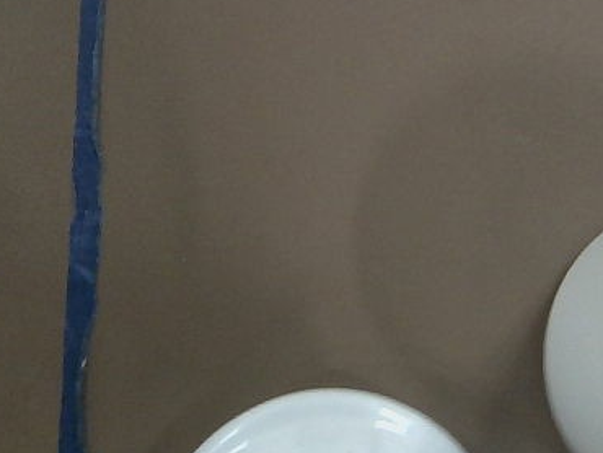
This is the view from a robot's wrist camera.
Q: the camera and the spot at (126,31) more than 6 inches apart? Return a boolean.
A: True
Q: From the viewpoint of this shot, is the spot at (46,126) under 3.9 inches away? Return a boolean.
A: False
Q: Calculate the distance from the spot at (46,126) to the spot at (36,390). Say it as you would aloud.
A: Three inches
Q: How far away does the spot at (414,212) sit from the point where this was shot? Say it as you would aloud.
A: Ten inches
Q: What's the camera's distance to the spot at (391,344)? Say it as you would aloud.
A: Ten inches
